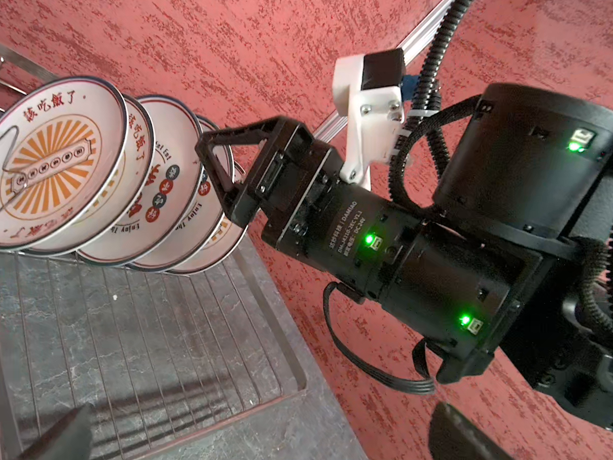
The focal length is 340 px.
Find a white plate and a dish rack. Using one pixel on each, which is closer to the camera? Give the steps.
White plate: at (164, 201), depth ≈ 36.3 cm
Dish rack: at (171, 350), depth ≈ 43.1 cm
Comparison: 36.3 < 43.1
Closer to the camera: white plate
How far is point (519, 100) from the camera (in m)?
0.141
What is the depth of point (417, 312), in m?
0.169
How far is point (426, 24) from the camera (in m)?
0.781
